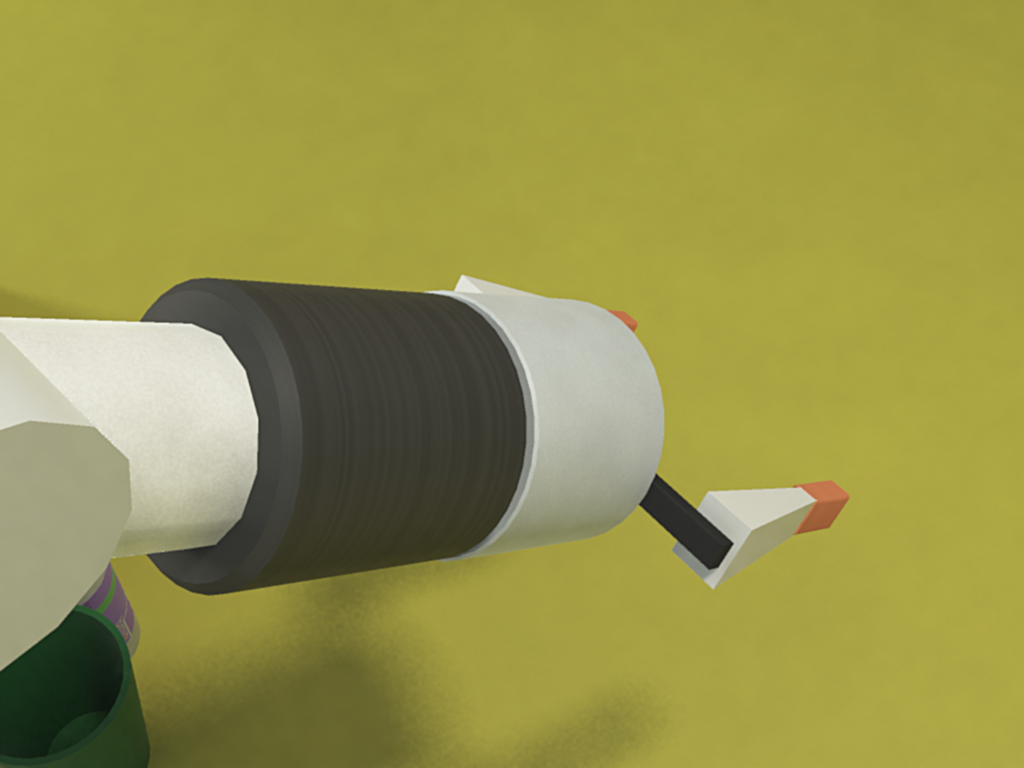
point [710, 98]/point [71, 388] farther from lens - Point [710, 98]
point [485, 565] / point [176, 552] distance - 397 millimeters
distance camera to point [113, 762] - 553 millimeters
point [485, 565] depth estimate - 675 millimeters
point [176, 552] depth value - 287 millimeters
